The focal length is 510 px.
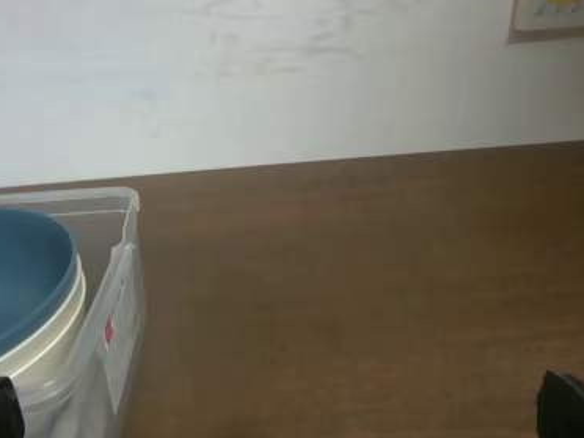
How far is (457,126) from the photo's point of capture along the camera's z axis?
643mm

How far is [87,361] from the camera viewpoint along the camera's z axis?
0.214 m

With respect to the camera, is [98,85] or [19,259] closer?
[19,259]

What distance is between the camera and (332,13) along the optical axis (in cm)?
56.3

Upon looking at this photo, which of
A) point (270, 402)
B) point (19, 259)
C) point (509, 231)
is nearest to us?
point (270, 402)

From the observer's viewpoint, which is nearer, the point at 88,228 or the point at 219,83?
the point at 88,228

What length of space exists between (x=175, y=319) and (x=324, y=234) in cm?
16.7

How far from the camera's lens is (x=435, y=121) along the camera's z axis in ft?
2.087

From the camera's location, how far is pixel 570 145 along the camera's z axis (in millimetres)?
661

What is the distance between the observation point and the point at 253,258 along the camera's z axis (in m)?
0.450

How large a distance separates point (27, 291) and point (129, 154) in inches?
11.66

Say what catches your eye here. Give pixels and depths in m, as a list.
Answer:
- cream bowl (51,354): 0.256 m
- white sticker (115,322): 0.261 m

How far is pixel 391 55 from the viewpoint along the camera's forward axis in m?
0.593

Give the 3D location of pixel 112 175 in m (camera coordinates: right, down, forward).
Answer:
(-0.221, -0.054, 0.615)

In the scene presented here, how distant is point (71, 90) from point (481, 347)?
19.32 inches

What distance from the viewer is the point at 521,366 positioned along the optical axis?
0.333 meters

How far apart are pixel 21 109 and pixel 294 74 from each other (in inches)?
12.41

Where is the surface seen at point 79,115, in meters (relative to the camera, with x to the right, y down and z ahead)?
(-0.247, -0.120, 0.576)
